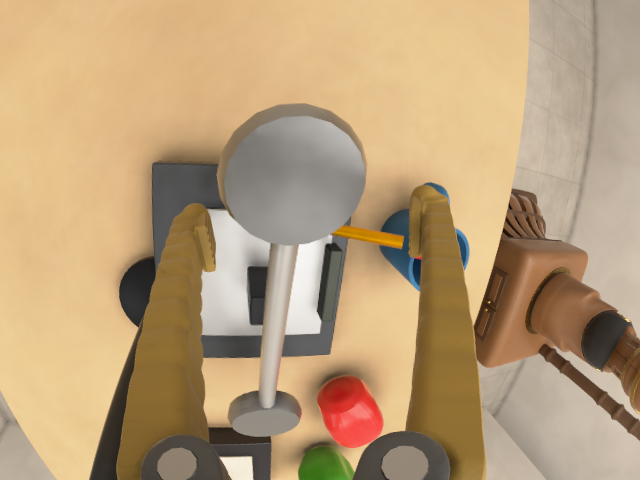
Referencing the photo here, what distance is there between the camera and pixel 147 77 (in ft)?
0.86

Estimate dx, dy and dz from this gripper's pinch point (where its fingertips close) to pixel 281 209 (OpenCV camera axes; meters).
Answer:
(-0.012, 0.000, -0.076)

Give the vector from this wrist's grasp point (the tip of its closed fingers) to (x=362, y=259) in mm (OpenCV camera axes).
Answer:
(57, 38, 150)

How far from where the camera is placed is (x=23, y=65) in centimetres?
21.2

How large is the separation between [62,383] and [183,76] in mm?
443

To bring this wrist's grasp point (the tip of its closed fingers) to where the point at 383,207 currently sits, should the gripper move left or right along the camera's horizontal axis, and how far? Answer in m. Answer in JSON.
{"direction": "right", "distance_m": 0.080}

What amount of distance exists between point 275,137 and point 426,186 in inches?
4.65

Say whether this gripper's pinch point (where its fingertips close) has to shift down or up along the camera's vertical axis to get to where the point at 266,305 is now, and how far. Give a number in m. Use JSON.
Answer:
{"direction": "down", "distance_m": 0.056}

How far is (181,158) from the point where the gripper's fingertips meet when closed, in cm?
15.9

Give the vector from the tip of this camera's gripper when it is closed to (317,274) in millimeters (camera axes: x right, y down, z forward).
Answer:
(5, 50, 102)

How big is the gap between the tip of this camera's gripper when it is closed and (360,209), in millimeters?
140

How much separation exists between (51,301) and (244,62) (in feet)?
1.17

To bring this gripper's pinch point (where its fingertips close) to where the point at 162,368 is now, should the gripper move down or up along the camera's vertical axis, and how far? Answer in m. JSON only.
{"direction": "down", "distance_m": 0.053}

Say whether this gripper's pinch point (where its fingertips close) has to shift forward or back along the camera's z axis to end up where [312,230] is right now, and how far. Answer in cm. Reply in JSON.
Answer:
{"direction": "back", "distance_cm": 6.5}

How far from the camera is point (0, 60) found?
0.20 metres

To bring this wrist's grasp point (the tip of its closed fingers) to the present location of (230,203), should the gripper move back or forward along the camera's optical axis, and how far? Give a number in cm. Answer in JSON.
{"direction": "back", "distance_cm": 8.3}

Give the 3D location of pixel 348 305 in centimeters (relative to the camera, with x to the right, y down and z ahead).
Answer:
(3.5, 8.1, 40.0)

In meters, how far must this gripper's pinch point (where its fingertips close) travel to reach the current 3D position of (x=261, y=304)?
0.08

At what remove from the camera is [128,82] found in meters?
0.26

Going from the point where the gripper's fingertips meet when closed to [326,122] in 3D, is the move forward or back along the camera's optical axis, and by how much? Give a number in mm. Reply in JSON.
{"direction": "back", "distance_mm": 96}
